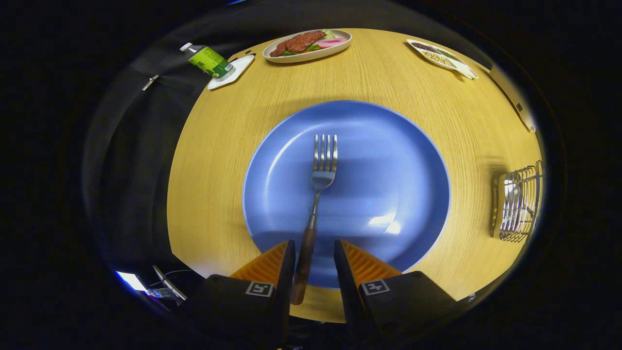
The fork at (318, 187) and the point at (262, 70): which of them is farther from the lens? The point at (262, 70).
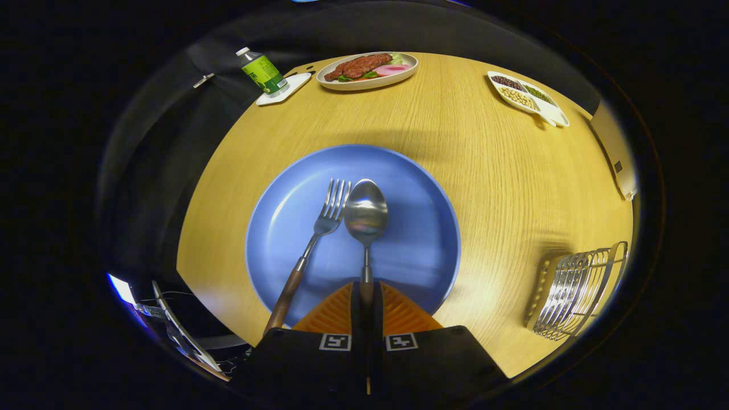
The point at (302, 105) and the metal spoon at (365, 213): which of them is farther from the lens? The point at (302, 105).
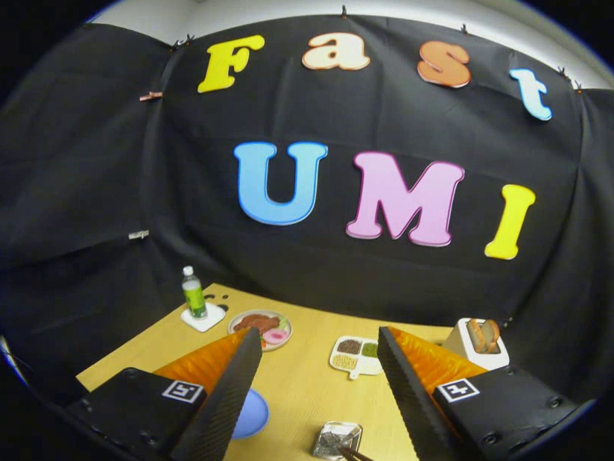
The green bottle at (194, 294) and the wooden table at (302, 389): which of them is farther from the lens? The green bottle.
